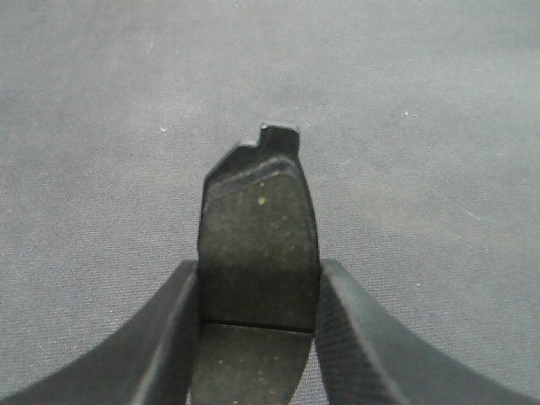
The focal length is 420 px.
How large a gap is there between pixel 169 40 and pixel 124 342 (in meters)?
0.572

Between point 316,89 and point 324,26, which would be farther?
point 324,26

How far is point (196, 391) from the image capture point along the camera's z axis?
0.415ft

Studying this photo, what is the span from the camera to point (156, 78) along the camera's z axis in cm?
53.2

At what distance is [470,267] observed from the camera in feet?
1.190

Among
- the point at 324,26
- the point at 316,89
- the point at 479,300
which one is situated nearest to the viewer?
the point at 479,300

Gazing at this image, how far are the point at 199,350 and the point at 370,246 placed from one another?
0.278 metres

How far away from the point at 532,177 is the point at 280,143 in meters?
0.433

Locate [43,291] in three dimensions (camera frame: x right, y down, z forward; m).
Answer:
(-0.171, 0.086, 0.333)

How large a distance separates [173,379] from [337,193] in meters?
0.348

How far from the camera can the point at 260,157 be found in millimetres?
113

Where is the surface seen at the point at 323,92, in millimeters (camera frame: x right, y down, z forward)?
(81, -116, 530)

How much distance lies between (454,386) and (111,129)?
0.457 meters

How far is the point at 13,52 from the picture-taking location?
1.824ft

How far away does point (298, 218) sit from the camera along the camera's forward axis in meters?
0.113

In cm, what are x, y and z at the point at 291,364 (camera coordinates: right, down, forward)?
(0.9, 5.4, 12.5)

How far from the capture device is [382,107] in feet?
1.681

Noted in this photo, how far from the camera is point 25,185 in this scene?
1.336 ft

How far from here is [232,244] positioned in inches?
4.56

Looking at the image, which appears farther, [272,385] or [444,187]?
[444,187]

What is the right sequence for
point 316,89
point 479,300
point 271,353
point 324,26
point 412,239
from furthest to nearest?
point 324,26 > point 316,89 > point 412,239 > point 479,300 > point 271,353

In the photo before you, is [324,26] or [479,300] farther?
[324,26]

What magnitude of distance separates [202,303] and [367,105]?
0.442 metres
